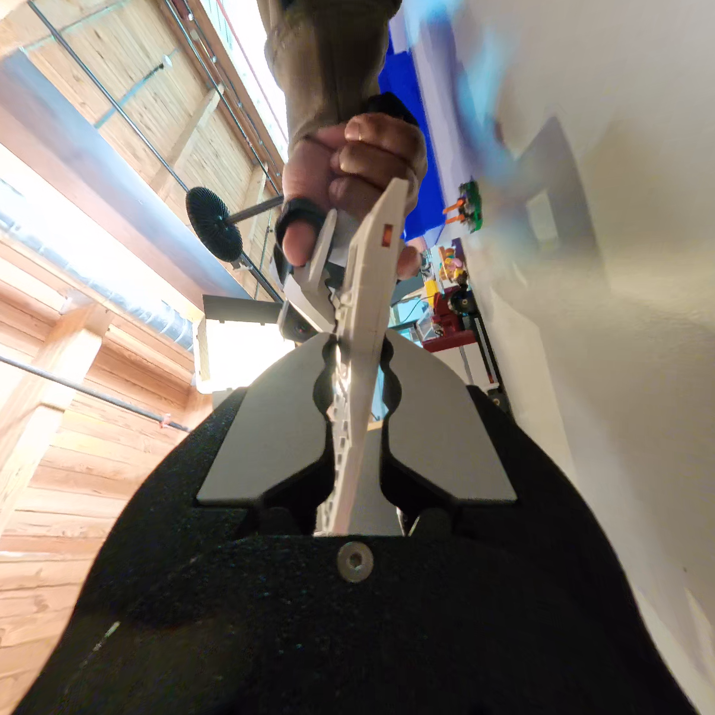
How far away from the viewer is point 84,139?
1.679 meters

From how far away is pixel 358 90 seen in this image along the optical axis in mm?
202

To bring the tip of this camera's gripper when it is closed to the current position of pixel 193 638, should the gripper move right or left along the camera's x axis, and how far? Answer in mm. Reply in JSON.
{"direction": "left", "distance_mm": 22}

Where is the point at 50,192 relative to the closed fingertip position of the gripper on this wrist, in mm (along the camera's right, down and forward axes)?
(-1852, -987, 1666)

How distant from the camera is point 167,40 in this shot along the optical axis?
13.582 ft

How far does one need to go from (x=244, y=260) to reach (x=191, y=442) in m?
4.280

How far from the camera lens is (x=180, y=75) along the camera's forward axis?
4.241m

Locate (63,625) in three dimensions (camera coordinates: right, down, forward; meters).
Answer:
(-1.837, 1.674, 1.872)

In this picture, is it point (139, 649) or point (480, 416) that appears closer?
point (139, 649)

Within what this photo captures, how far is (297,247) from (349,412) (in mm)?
107

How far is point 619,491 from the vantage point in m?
0.102

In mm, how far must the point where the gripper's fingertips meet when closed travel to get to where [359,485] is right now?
573

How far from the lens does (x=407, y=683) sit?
0.038 meters

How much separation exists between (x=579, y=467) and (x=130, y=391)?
3247 millimetres

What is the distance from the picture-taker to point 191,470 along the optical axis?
68 millimetres

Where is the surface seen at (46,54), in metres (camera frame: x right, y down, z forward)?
(-2.643, -2.580, 2.551)

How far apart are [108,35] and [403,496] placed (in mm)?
5390

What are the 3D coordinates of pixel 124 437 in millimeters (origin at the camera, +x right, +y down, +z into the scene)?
(-1913, 657, 2468)

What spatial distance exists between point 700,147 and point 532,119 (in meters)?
0.068

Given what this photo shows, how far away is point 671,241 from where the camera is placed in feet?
0.192

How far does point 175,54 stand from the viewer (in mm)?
4232

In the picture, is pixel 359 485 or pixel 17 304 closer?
pixel 359 485

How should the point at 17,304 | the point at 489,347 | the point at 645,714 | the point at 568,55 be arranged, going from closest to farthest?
the point at 645,714 → the point at 568,55 → the point at 489,347 → the point at 17,304

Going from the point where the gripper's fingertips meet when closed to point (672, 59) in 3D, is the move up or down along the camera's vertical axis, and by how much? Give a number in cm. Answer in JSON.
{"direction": "up", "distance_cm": 4.0}

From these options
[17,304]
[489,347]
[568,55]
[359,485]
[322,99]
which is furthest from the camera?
[17,304]

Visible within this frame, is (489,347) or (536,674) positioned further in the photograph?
(489,347)

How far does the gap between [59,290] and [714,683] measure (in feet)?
10.653
